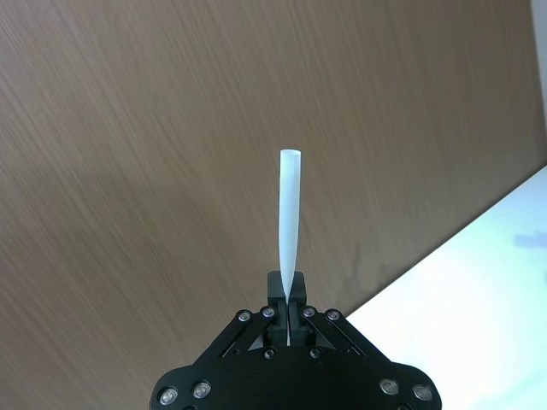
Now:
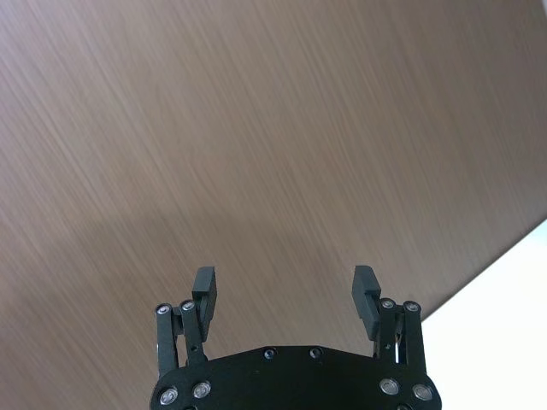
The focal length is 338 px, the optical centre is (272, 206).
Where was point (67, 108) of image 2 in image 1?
[2, 30]
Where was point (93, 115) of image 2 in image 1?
[37, 43]
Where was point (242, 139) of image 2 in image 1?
[212, 90]
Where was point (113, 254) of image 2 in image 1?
[61, 207]
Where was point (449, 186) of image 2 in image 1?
[419, 159]
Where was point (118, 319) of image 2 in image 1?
[66, 277]
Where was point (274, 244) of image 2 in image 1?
[241, 206]
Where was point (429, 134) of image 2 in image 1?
[406, 104]
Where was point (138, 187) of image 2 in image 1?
[91, 133]
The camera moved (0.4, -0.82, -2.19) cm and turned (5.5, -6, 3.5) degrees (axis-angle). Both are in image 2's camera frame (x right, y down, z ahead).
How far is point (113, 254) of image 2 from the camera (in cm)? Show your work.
Same point in image 1: (61, 207)
Lens distortion: small
Without the rotation = (61, 207) rotated by (-5.5, 6, -3.5) degrees = (108, 250)
Parallax in x = 108 − 113 = -5 px, too small to triangulate
Estimated depth ≈ 36.7 cm
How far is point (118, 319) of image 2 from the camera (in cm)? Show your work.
Same point in image 1: (66, 277)
Lens distortion: small
Without the rotation = (66, 277) rotated by (-5.5, 6, -3.5) degrees = (113, 318)
Parallax in x = 113 − 118 = -5 px, too small to triangulate
Estimated depth ≈ 37.1 cm
